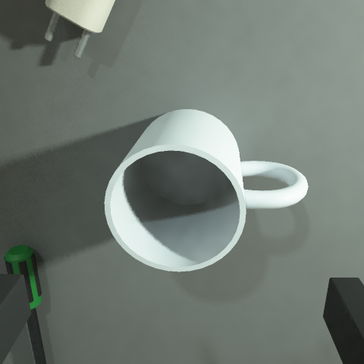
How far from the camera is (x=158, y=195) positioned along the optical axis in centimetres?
27.0

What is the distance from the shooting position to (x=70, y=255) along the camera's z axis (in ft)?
1.000

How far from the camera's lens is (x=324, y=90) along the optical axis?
0.236 metres

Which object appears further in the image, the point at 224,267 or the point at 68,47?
the point at 224,267

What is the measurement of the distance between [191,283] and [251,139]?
0.416 feet

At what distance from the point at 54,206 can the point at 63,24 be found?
12.8 cm

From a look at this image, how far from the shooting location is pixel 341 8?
0.715ft

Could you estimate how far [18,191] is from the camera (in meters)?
0.287

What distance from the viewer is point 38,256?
308 mm

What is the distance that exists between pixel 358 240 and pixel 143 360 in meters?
0.212

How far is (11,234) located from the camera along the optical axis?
302 mm

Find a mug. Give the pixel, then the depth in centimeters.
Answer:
(189, 193), 26.9 centimeters

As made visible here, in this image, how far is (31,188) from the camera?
0.934ft

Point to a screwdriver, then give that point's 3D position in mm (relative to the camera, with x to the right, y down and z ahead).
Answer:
(28, 267), at (-116, 65, 293)

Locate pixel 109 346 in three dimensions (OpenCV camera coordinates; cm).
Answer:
(-6.4, 14.5, 33.8)

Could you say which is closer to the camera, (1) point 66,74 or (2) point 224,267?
(1) point 66,74

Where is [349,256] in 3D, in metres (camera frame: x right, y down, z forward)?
(0.127, 0.056, 0.280)

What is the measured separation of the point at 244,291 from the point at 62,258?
14.7 centimetres
